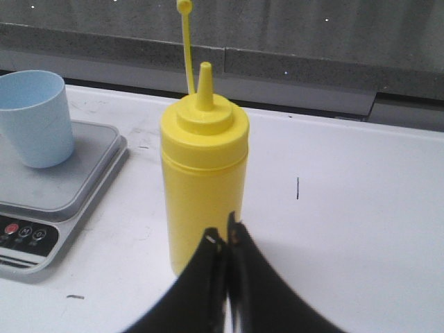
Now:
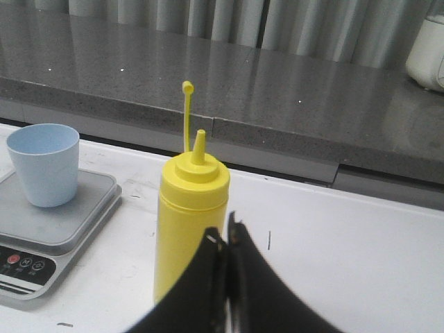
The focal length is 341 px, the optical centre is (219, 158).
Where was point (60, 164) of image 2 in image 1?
[45, 119]
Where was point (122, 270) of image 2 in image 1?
[134, 233]
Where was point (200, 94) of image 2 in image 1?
[207, 20]
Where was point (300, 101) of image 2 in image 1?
[326, 19]
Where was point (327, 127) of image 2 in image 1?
[361, 49]
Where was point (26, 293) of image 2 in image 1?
[28, 266]
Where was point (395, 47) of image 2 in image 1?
out of view
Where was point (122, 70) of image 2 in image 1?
[115, 0]
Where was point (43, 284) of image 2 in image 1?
[46, 255]
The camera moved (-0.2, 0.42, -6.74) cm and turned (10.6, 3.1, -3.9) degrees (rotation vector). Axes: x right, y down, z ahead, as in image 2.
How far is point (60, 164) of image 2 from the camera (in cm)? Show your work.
Match in image 1: (45, 119)
Lens distortion: small
Corrected for the turn = (45, 119) rotated by (-10.6, -3.1, 3.9) degrees = (23, 169)
Parallax in x = 23 - 60 = -37 px
Pixels from centre = 23 - 219 = -196 px
Depth = (focal length · move right - pixels from centre · move ahead) / parallax = (341 · (-0.2) - (-196) · (-6.74)) / (-37) = (-68.2 - 1321.04) / (-37) = -1389.24 / (-37) = 37.5 cm
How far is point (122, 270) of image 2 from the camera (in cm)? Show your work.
Match in image 1: (134, 233)
Lens distortion: small
Corrected for the turn = (134, 233) rotated by (-10.6, -3.1, 3.9) degrees = (101, 297)
Parallax in y = 297 - 270 = 27 px
Pixels from centre = 297 - 158 = 139 px
Depth = (focal length · move down - pixels from centre · move ahead) / parallax = (341 · 0.42 - 139 · (-6.74)) / 27 = (143.22 - (-936.86)) / 27 = 1080.08 / 27 = 40.0 cm
